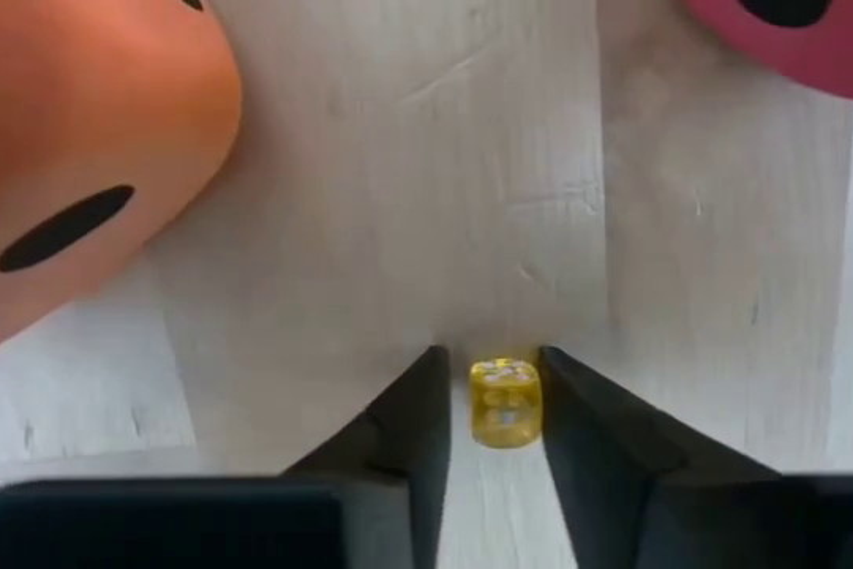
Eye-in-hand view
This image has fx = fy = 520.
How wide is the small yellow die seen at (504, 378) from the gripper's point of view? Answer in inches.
0.5 in
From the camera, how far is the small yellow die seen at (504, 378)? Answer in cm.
I'd estimate 9.3 cm.
